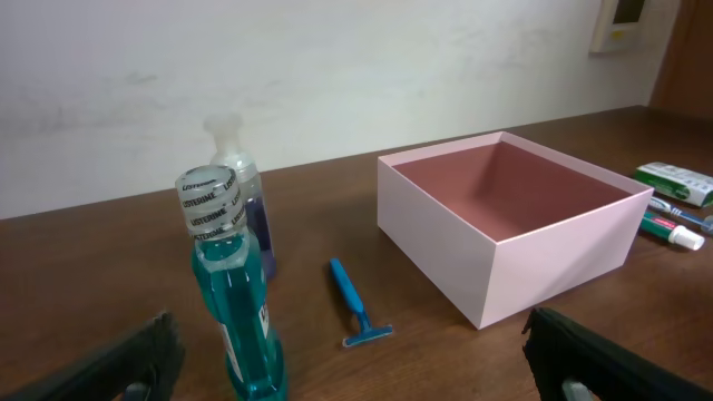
Moving straight at a fixed speed, which of the blue handle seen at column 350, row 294 or the bottle seen at column 228, row 272 would take the camera more seconds to touch?
The blue handle

In a mirror-image copy of this picture, where would the blue handle be relative to the bottle seen at column 228, row 272: right or left?
Left

Suppose you stand behind the camera facing the same way. Which shoulder, right or left, is the bottle seen at column 228, row 272 closer to?
Left

